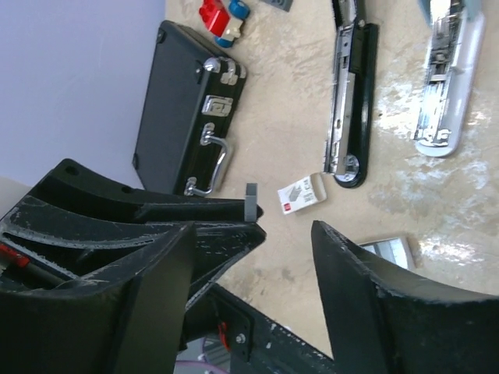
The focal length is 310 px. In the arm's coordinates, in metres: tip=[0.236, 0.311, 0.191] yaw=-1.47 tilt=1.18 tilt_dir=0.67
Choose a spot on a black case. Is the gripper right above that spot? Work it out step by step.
Black case: at (182, 153)
Where the gripper would land: (422, 214)
Offset right in the image ≈ -0.311 m
Offset up in the image ≈ 0.080 m
Image right, in the arm's axes = (cos(yaw), sin(yaw)) = (cos(-1.47), sin(-1.47)) = (0.101, -0.995)
Image up, in the arm's axes = (-sin(yaw), cos(yaw)) = (0.995, 0.101)
Move = offset right × image right + offset up × image up = -0.311 × (0.101, -0.995) + 0.080 × (0.995, 0.101) = (0.048, 0.318) m
Goal = tip + move = (0.236, 0.311) + (0.048, 0.318) = (0.284, 0.629) m
Length of the move = √(0.048² + 0.318²) = 0.322 m
Lined up (within 0.02 m)? 0.322 ≥ 0.02, so no
